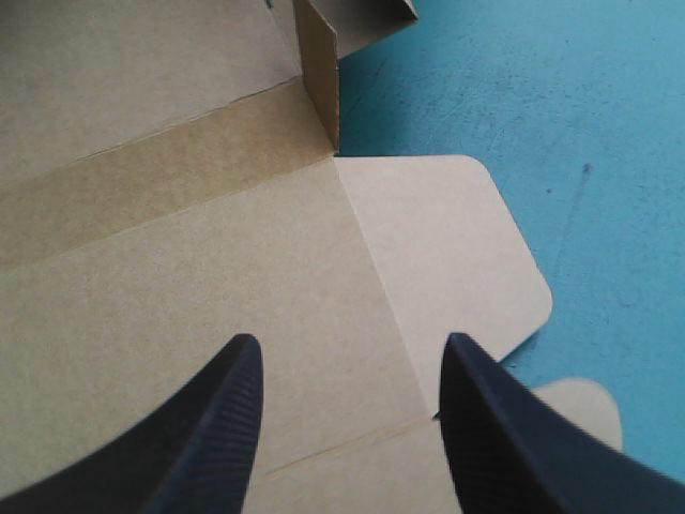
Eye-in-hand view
real distance the spot at pixel (x=541, y=388) to the spot at pixel (x=635, y=196): 6.6 in
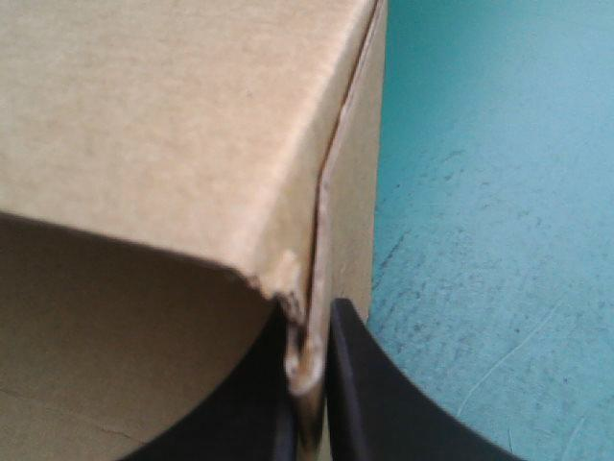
real distance the spot at pixel (x=511, y=187) to the spot at pixel (x=572, y=297): 3.0 in
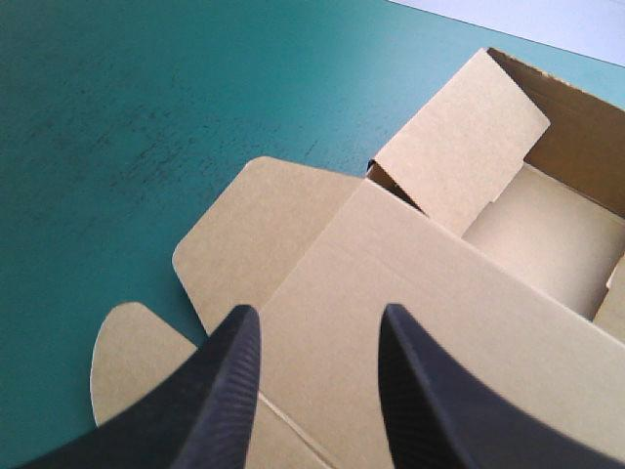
real distance the spot at pixel (x=301, y=183) to the flat lid panel @ (x=470, y=293): 6.2 in
